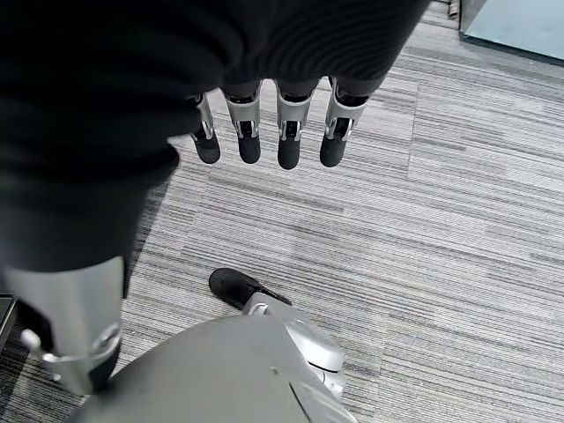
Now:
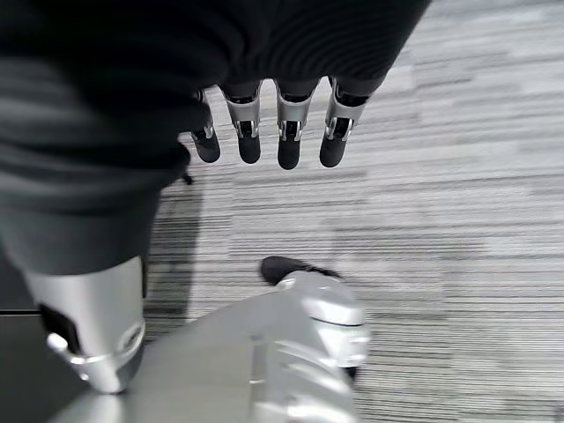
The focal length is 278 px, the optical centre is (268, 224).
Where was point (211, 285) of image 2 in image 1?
[153, 281]
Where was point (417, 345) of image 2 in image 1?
[343, 396]
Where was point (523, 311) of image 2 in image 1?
[449, 386]
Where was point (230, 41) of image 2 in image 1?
on the gripper
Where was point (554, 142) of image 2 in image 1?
[519, 232]
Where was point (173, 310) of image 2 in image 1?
hidden
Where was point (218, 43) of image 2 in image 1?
on the gripper
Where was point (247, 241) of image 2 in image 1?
[203, 244]
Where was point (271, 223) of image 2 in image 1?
[235, 232]
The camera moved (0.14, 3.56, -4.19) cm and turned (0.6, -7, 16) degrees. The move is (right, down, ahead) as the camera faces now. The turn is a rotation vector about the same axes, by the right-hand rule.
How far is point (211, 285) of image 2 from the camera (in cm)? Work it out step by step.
Same point in image 1: (153, 281)
Lens distortion: small
With the camera's turn undone = (153, 281) rotated by (-0.6, 7, -16) degrees = (210, 306)
Parallax in y = 306 - 285 = 21 px
Pixels from centre = 306 - 224 = 82 px
Depth = (focal length * move down - pixels from centre * move ahead) / parallax = (278 * 3.56 - 82 * (-4.19)) / 21 = (989.68 - (-343.58)) / 21 = 1333.26 / 21 = 63.5 cm
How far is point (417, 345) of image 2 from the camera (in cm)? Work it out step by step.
Same point in image 1: (343, 396)
Lens distortion: small
With the camera's turn undone = (343, 396) rotated by (-0.6, 7, -16) degrees = (430, 375)
Parallax in y = 375 - 345 = 30 px
Pixels from centre = 375 - 224 = 151 px
Depth = (focal length * move down - pixels from centre * move ahead) / parallax = (278 * 3.56 - 151 * (-4.19)) / 30 = (989.68 - (-632.69)) / 30 = 1622.37 / 30 = 54.1 cm
